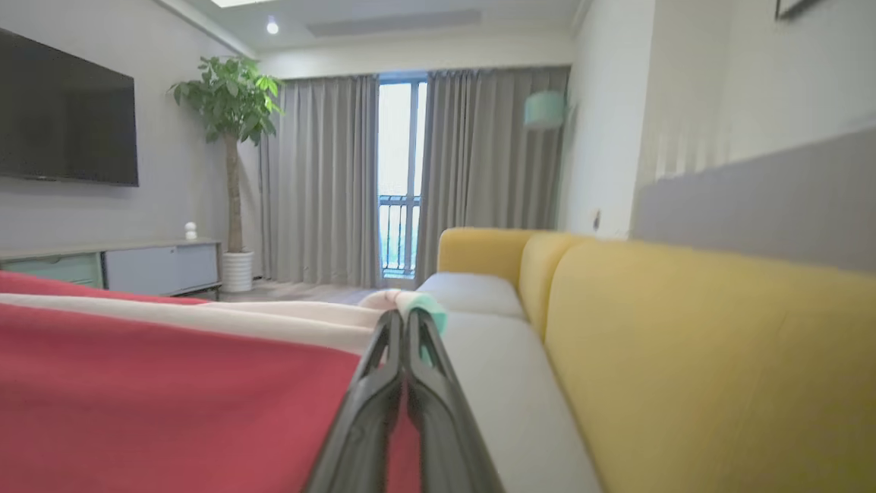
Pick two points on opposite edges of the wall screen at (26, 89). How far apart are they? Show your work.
Actual size: about 71.2 cm
Edge pixels: (20, 177), (30, 39)
Size in pixels = sqrt((30 - 20)^2 + (177 - 39)^2) = 138 px
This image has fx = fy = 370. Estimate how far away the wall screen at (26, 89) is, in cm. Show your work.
Depth = focal length * actual size / size in pixels = 370 * 71.2 / 138 = 190.9 cm
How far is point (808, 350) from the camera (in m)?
0.325
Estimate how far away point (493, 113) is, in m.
3.369
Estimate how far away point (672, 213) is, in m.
1.185
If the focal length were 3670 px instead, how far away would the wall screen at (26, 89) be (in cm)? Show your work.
Depth = focal length * actual size / size in pixels = 3670 * 71.2 / 138 = 1893.5 cm
